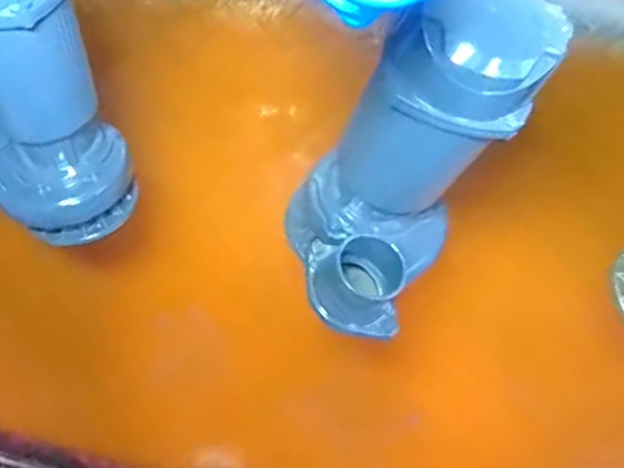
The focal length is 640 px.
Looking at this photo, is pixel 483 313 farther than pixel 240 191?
No

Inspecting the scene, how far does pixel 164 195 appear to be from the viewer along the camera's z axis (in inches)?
57.52

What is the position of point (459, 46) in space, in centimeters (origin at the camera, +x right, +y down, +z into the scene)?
(11.4, -15.3, 53.3)

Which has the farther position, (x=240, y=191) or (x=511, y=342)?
(x=240, y=191)

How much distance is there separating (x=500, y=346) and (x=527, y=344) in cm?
4.6

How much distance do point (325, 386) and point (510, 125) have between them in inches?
34.18

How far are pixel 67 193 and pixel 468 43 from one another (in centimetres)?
47.5

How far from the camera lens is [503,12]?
0.531 metres

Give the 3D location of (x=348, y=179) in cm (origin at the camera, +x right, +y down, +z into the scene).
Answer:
(3.5, -6.2, 71.4)

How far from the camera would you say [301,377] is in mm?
1345

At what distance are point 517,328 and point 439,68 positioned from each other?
81.5 centimetres

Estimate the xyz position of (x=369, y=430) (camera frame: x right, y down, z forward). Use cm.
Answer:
(9.7, 36.8, 126.7)

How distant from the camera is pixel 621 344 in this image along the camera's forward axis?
1237 mm

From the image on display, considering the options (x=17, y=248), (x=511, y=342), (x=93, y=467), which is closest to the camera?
(x=93, y=467)

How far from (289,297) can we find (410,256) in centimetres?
67.4

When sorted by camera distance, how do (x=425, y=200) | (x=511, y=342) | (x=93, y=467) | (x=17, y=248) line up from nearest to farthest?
(x=425, y=200) → (x=93, y=467) → (x=511, y=342) → (x=17, y=248)

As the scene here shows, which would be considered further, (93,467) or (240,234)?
(240,234)

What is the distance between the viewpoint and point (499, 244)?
1.322 meters

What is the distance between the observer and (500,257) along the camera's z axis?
1.312m

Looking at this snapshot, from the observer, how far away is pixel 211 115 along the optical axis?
5.069ft

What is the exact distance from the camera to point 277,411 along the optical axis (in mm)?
1332

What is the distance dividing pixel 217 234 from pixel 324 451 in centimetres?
51.5

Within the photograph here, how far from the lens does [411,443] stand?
1.235 metres
